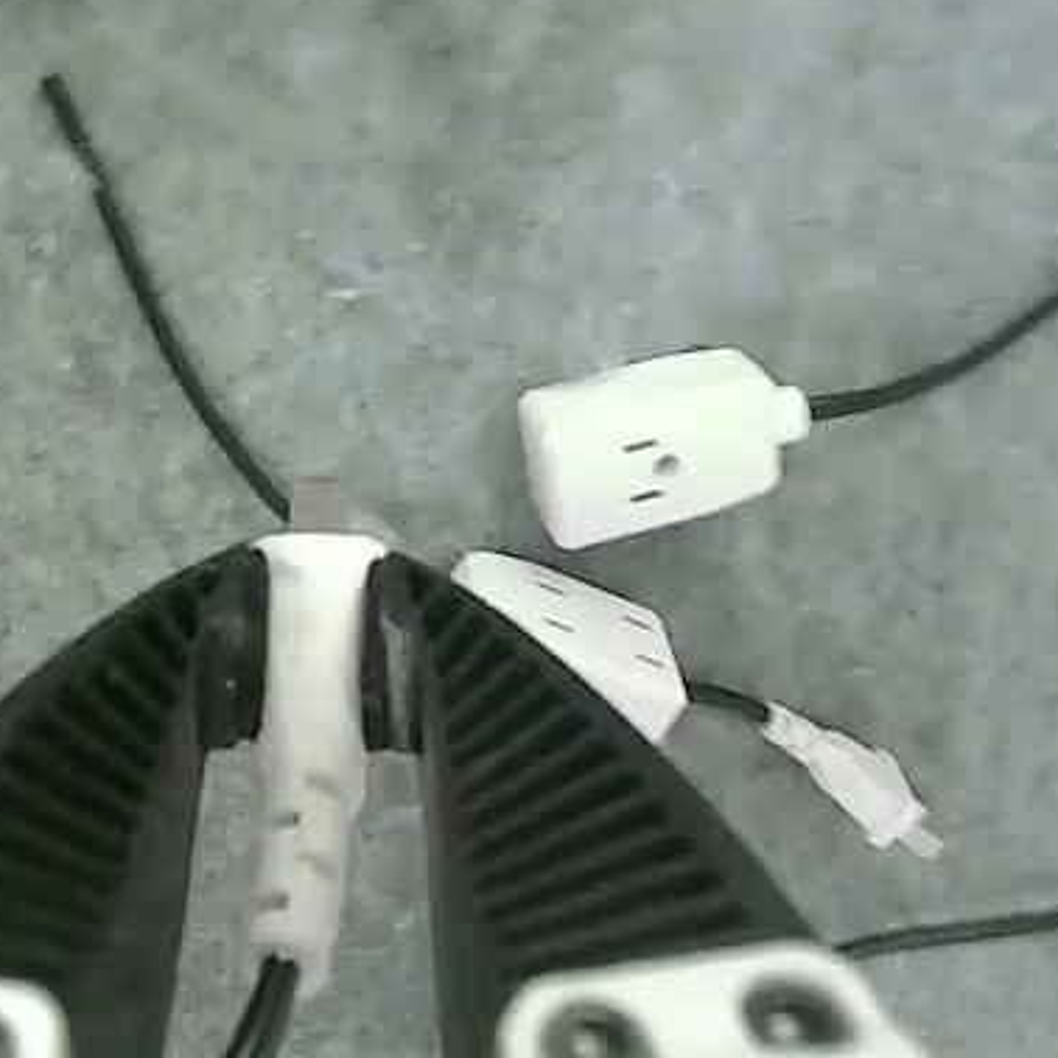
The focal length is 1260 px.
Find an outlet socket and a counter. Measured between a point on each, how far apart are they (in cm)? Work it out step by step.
Outlet socket: at (661, 452), depth ≈ 25.9 cm
Counter: at (888, 51), depth ≈ 26.0 cm
Offset across the image ≈ 9.4 cm
Depth offset = 26.0 - 25.9 = 0.1 cm
Straight-line distance = √(offset across the image² + depth offset²) = √(9.4² + 0.1²) = 9.4 cm
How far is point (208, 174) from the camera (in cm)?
23.8
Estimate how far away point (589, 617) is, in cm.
26.8
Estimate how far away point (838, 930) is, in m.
0.33
